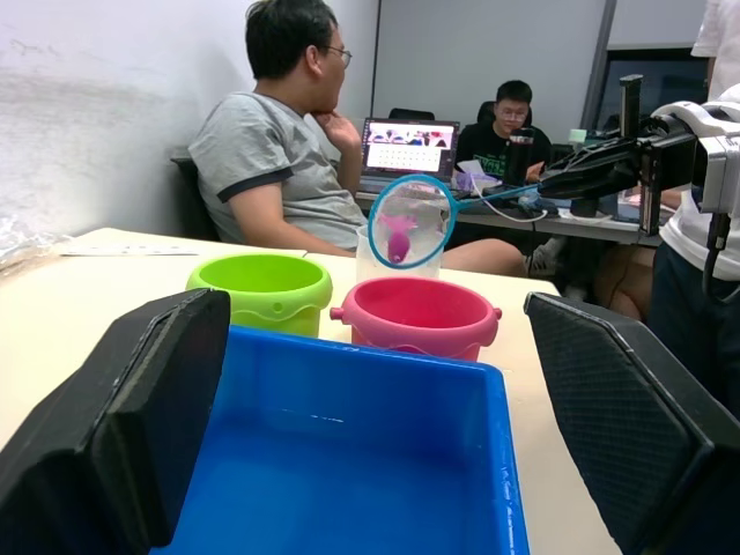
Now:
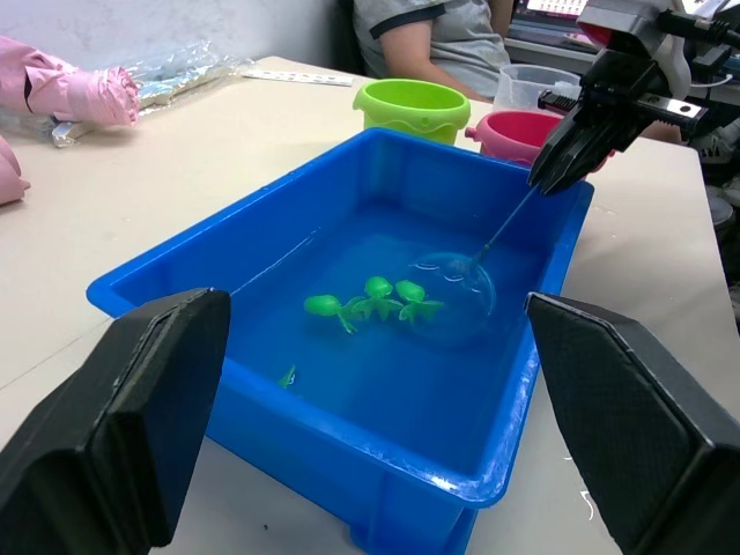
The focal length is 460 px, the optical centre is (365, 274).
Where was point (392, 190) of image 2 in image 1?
[247, 400]
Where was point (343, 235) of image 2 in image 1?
hidden
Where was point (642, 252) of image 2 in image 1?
[553, 418]
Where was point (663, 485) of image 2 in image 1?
on the gripper
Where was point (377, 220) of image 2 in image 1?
[230, 446]
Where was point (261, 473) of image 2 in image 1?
out of view
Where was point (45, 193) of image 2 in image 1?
out of view
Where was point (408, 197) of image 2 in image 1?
[269, 407]
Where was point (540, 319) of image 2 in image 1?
on the gripper
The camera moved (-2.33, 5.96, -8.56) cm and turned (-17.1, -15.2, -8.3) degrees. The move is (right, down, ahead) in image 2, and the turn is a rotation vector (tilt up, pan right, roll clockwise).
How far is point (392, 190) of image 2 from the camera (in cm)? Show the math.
In image 1: (247, 400)
Lens distortion: small
Corrected for the turn = (247, 400) rotated by (17.1, 15.2, 8.3) degrees = (368, 249)
Shift in y = 249 - 190 = 59 px
Pixels from centre = 249 - 274 = -25 px
Depth = (focal length * move down - pixels from centre * move ahead) / shift = (460 * 5.96 - (-25) * (-8.56)) / 59 = (2741.6 - 214) / 59 = 2527.6 / 59 = 42.8 cm
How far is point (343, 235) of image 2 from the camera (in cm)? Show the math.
In image 1: hidden, so can't triangulate
Depth: about 38.7 cm
